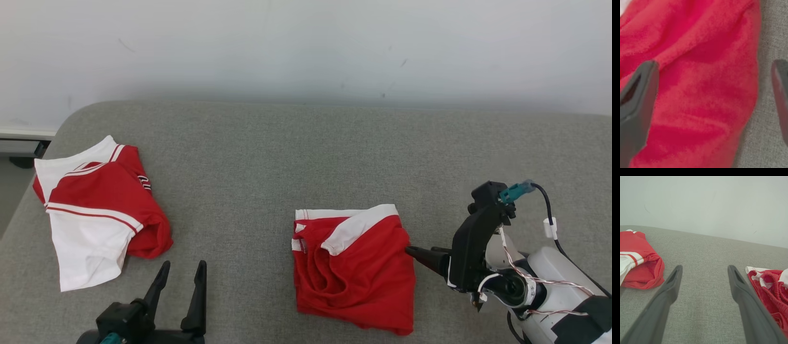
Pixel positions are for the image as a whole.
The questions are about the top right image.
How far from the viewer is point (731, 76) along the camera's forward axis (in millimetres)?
139

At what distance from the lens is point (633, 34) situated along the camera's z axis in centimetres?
15.3

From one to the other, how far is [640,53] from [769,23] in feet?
0.23

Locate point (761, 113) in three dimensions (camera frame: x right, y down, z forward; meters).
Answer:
(0.031, 0.015, 0.154)

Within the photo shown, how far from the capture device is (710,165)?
0.14 m

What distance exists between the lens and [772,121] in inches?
5.94

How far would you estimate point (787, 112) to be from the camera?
8.5cm

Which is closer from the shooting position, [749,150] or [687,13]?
[687,13]

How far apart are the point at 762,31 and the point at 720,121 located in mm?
51

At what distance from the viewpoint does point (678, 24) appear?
0.463 ft

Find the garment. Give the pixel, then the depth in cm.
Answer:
(678,28), 14.2 cm

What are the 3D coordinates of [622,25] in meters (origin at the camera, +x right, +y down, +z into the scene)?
(-0.046, -0.033, 0.160)

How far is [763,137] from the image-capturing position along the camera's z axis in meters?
0.15

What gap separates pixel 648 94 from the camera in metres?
0.09
